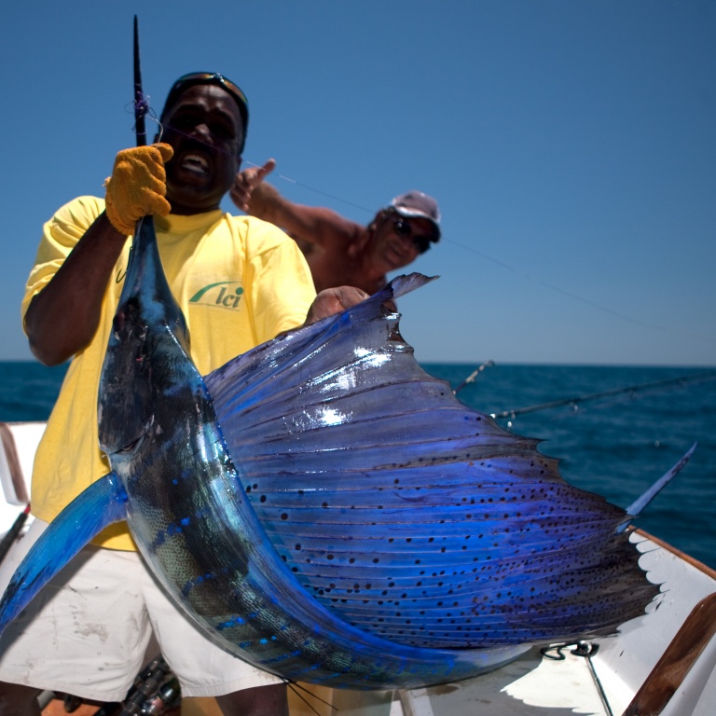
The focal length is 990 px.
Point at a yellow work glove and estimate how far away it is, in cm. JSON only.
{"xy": [137, 185], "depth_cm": 127.3}
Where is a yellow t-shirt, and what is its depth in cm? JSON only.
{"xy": [215, 309], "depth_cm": 147.1}
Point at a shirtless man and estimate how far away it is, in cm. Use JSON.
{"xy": [344, 236], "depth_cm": 282.7}
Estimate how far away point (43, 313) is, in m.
1.421
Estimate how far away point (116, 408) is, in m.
1.209
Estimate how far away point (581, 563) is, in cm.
121.3
